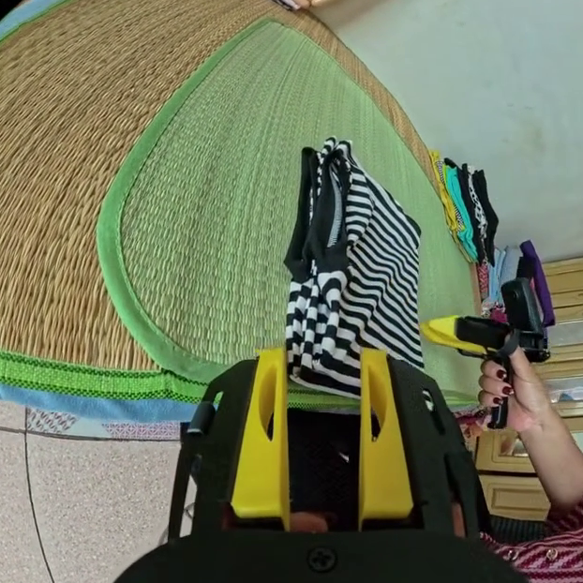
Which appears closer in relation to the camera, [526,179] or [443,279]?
[443,279]

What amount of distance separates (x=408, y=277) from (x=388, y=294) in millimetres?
106

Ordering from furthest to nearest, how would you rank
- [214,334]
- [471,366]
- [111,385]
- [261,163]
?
[471,366]
[261,163]
[214,334]
[111,385]

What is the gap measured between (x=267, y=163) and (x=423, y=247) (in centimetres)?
51.1

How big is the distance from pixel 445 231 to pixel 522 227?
1048mm

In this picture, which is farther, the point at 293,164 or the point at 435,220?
the point at 435,220

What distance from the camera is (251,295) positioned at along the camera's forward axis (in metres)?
0.230

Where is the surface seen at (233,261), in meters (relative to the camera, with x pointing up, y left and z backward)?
(0.027, 0.050, -0.230)

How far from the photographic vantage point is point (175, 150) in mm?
221

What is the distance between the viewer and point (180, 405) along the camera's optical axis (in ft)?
0.586

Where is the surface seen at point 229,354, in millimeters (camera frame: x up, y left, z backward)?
(-47, 49, -197)

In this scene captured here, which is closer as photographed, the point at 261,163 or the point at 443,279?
the point at 261,163

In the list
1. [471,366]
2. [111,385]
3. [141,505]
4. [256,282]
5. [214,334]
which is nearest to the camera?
[111,385]

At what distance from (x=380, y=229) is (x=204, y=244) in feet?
1.003

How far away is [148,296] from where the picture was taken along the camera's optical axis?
0.554ft

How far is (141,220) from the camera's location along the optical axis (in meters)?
0.183

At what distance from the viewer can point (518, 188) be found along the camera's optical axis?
1.107 meters

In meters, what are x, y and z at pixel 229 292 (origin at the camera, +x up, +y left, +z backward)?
(0.000, 0.051, -0.217)

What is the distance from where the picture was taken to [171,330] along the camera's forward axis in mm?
171

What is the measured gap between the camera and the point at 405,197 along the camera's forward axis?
2.134 feet

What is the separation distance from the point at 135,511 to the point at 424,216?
122.7cm

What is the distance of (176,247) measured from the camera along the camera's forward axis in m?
0.195

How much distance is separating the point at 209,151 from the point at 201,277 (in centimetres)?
13.8
